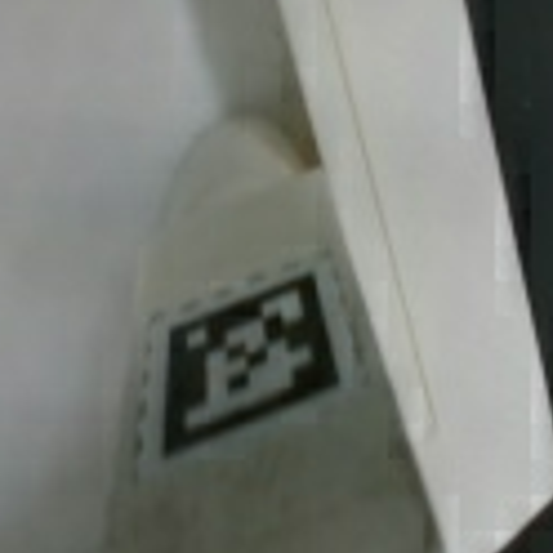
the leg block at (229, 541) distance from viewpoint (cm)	7
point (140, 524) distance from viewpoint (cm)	7
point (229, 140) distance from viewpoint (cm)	13
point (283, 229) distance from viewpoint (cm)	11
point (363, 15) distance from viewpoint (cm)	12
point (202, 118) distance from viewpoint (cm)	14
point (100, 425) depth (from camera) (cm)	15
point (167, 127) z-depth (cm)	14
